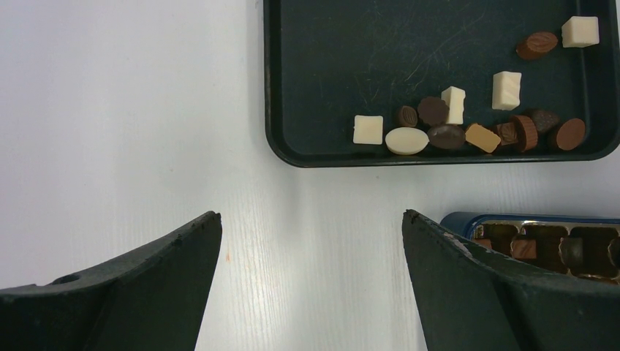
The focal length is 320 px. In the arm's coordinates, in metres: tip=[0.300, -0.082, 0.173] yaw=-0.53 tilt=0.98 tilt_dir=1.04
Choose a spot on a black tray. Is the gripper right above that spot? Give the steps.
Black tray: pixel (365, 55)
Where the gripper would land: (313, 212)
Error right in the image ≈ 0.055 m
Error up in the image ≈ 0.160 m
Image right, in the arm's axes = (cos(yaw), sin(yaw)) = (cos(-0.53), sin(-0.53)) = (0.863, -0.506)
Image up, in the arm's axes = (-sin(yaw), cos(yaw)) = (0.506, 0.863)
Move = error right · image right + error up · image up = 0.055 · (0.863, -0.506) + 0.160 · (0.506, 0.863) = (0.128, 0.110) m
New position = tip + move = (0.300, -0.082) + (0.128, 0.110) = (0.428, 0.028) m
Distance to move = √(0.128² + 0.110²) = 0.169 m
Lined up (within 0.02 m)? 0.169 ≥ 0.02, so no
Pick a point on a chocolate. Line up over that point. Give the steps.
Chocolate: pixel (446, 134)
Where the gripper would land: (313, 212)
Error right in the image ≈ 0.128 m
Error up in the image ≈ 0.072 m
Image right, in the arm's axes = (cos(yaw), sin(yaw)) = (cos(-0.53), sin(-0.53)) = (0.863, -0.506)
Image up, in the arm's axes = (-sin(yaw), cos(yaw)) = (0.506, 0.863)
Move = error right · image right + error up · image up = 0.128 · (0.863, -0.506) + 0.072 · (0.506, 0.863) = (0.147, -0.003) m
New position = tip + move = (0.300, -0.082) + (0.147, -0.003) = (0.447, -0.085) m
Distance to move = √(0.147² + (-0.003)²) = 0.147 m
Already lined up (within 0.02 m)? 0.147 ≥ 0.02, so no
